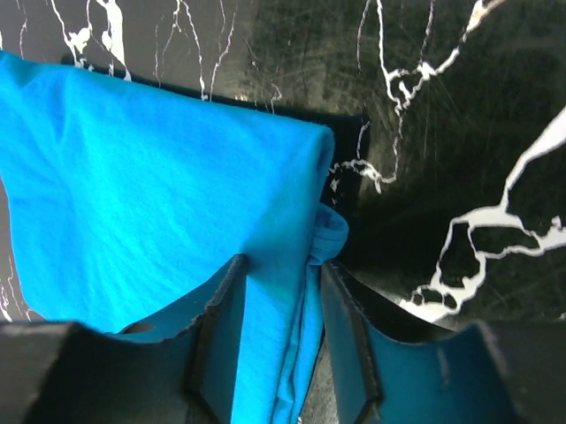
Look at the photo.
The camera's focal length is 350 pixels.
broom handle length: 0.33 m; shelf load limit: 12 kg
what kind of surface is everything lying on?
a dark, marble-look surface with white veins

How much distance separates the camera from the point at pixel [150, 194], in inches? Roughly is fine. Number only.
6

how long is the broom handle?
the broom handle is 0.33 m long.

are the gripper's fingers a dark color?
yes, the gripper's fingers are black or dark grey.

Please estimate how far the point at pixel [150, 194] lies from pixel [366, 129]. Measure in inches. Roughly is fine. Number only.
4

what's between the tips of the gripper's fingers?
the edge of a blue cloth

